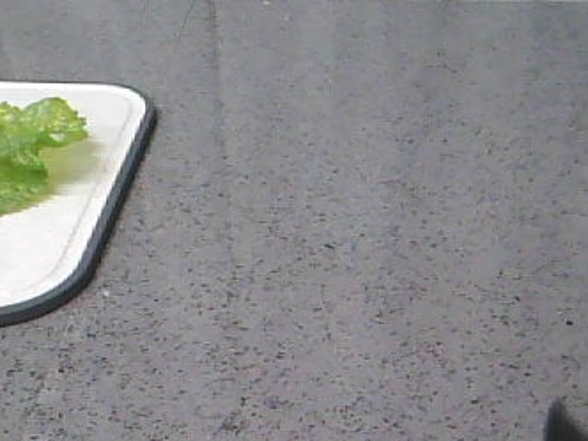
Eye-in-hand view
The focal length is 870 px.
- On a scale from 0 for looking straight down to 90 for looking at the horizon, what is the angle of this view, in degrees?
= 55
